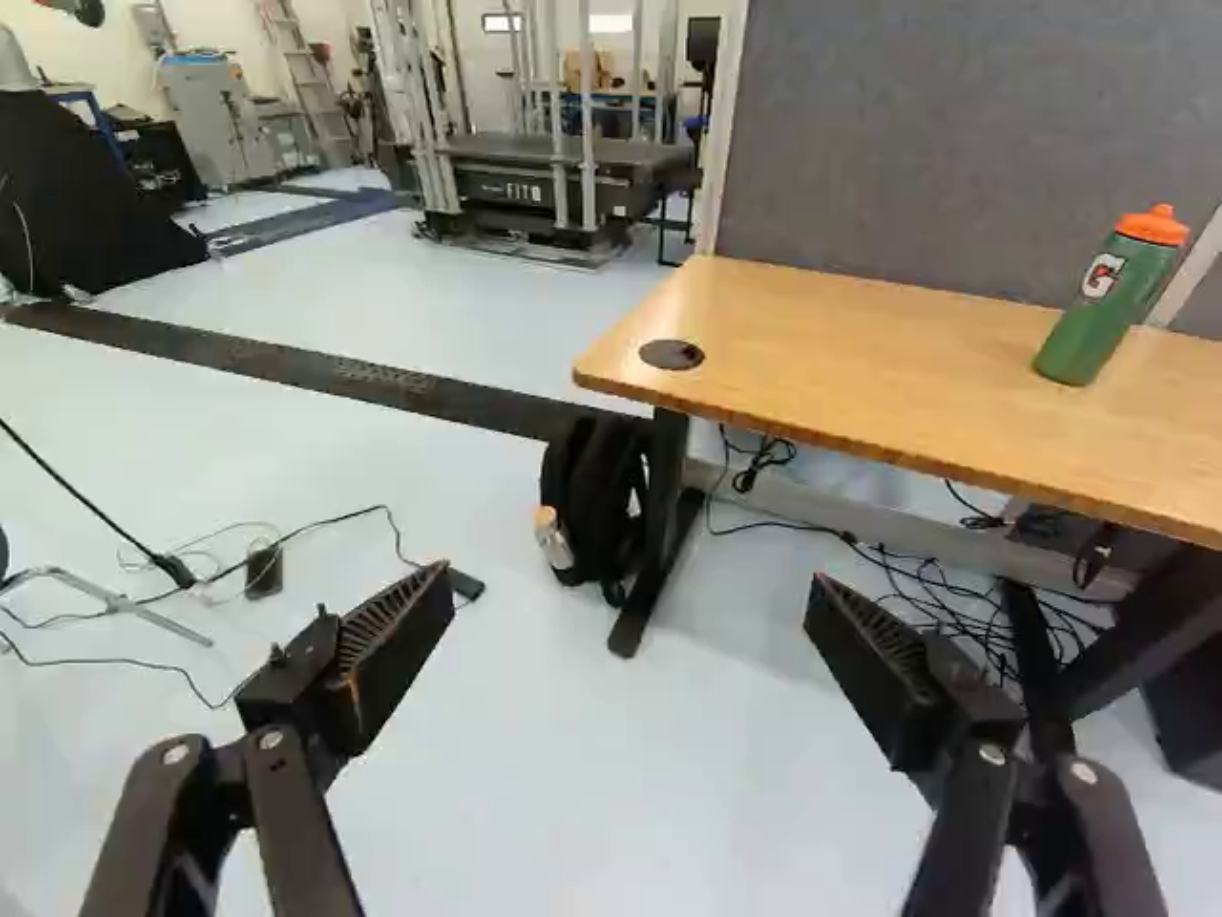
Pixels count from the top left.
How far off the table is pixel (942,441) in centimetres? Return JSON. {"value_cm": 0.0}
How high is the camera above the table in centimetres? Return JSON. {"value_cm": 30.6}
